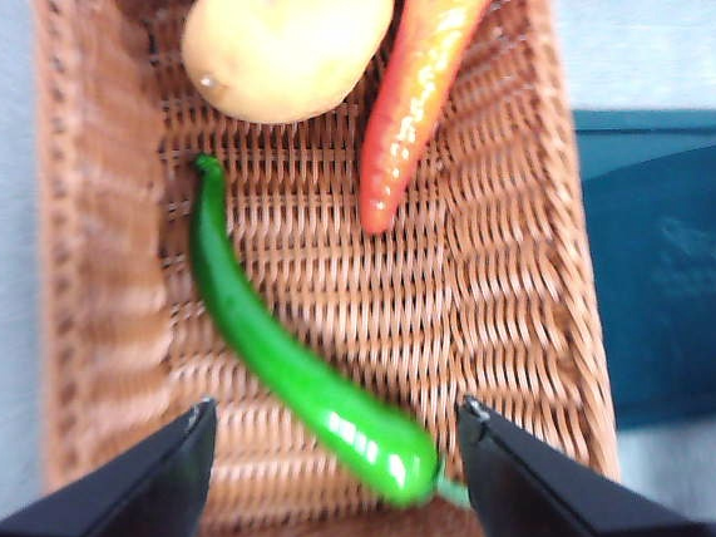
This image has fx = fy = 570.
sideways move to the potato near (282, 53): Left by 20 millimetres
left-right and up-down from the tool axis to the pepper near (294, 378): Left by 17 millimetres / down by 31 millimetres
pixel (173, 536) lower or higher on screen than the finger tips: Lower
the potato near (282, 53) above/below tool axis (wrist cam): Up by 83 millimetres
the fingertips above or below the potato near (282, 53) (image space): Below
